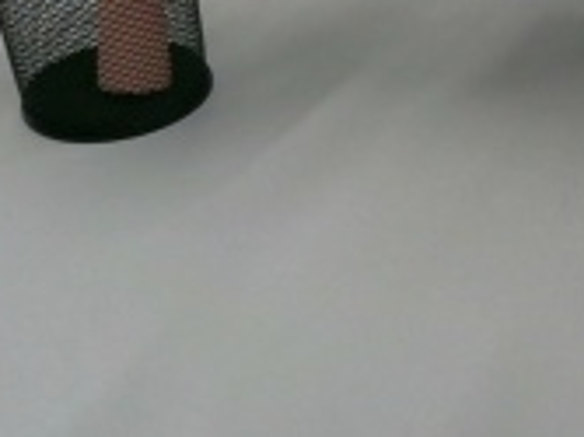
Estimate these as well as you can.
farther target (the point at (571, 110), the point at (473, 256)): The point at (571, 110).
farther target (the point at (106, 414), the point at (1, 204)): The point at (1, 204).
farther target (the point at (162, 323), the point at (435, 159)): The point at (435, 159).
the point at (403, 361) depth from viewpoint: 20 cm.
